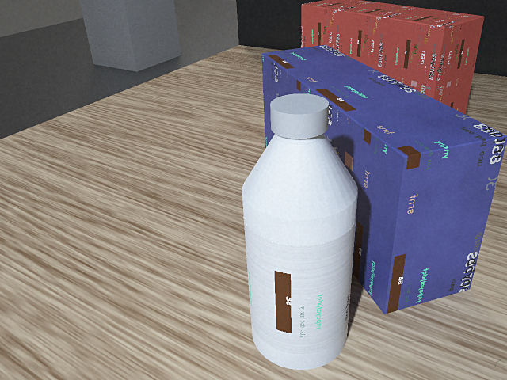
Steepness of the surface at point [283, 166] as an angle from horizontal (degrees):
59
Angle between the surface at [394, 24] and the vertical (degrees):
1
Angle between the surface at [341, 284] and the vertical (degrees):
0
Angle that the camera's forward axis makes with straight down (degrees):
59
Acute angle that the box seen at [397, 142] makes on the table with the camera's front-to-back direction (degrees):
16
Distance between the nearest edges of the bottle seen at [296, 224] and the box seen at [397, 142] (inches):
1.1
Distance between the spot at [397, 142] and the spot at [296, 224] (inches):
3.6
